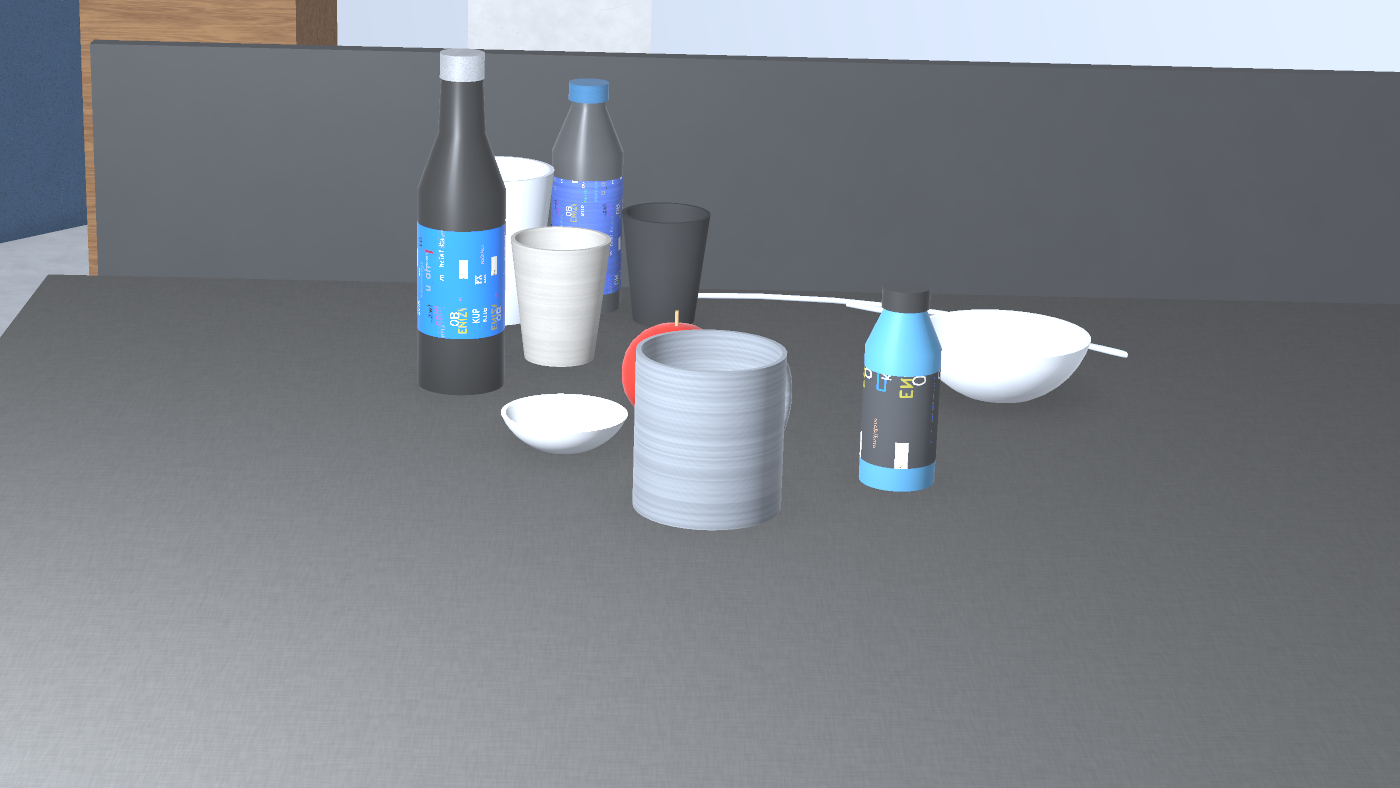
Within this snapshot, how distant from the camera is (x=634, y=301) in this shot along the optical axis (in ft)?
6.874

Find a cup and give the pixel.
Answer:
[664,260]

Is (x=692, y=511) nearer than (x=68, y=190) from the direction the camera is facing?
Yes

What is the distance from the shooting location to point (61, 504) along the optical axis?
1686mm

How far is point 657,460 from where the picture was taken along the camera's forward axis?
1675mm

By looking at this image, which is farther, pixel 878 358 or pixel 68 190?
pixel 68 190

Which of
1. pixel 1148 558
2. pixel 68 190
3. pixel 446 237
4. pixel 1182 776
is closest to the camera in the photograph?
pixel 1182 776

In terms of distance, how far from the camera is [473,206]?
1879mm

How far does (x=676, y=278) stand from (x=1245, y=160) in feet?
2.080

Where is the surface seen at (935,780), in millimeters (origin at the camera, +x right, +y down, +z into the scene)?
(114, 186, 1352)

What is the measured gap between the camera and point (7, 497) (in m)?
1.695

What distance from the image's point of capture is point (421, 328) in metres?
1.917

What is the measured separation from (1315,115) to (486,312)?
88.8 cm

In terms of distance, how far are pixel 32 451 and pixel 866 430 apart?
528 mm

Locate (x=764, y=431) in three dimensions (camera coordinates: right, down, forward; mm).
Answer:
(38, 22, 1672)

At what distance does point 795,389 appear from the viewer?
1.952 m

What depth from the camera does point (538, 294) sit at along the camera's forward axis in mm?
1968

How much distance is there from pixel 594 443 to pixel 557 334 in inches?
7.90
